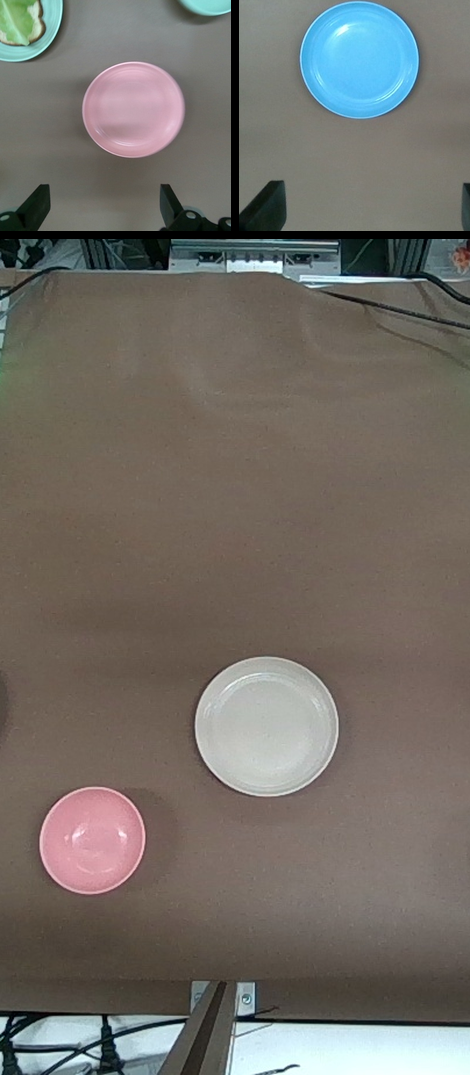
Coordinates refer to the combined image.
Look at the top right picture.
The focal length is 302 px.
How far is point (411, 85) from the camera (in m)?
0.523
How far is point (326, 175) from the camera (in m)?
0.568
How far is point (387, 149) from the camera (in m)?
0.561
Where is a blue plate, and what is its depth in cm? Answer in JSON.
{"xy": [359, 59], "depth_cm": 52.7}
